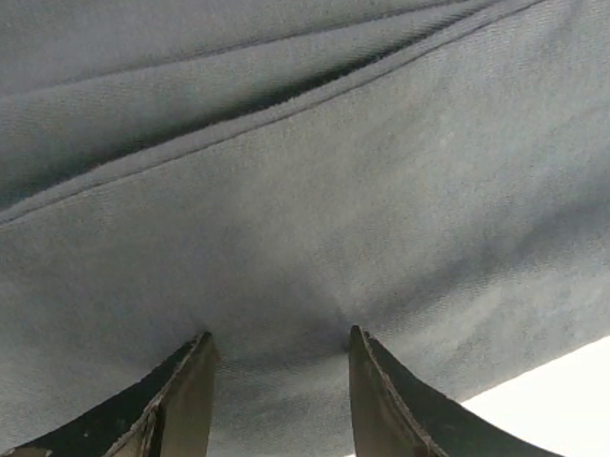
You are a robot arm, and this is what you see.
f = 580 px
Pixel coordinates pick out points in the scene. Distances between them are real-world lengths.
point (428, 35) → point (505, 369) length: 9.9 cm.
point (445, 281) → point (505, 274) length: 1.7 cm.
point (267, 441) → point (238, 218) length: 6.9 cm.
distance camera to point (267, 441): 16.2 cm.
farther target (point (428, 35), point (445, 281)): Point (445, 281).
point (505, 369) depth: 17.2 cm.
distant one of point (238, 218), point (505, 274): Point (505, 274).
